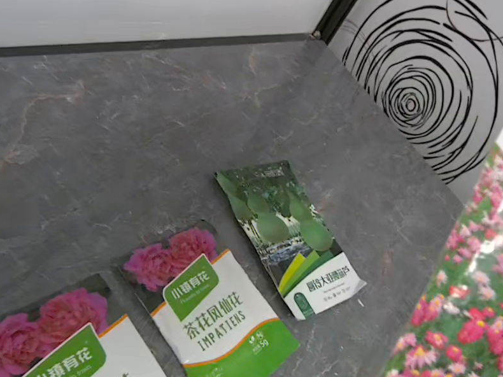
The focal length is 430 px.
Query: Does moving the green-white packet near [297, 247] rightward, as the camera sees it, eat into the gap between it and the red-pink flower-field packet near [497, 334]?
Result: Yes
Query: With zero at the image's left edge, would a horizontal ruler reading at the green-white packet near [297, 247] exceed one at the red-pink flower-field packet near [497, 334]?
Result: No
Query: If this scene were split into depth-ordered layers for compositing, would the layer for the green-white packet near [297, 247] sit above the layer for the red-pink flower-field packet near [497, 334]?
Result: No
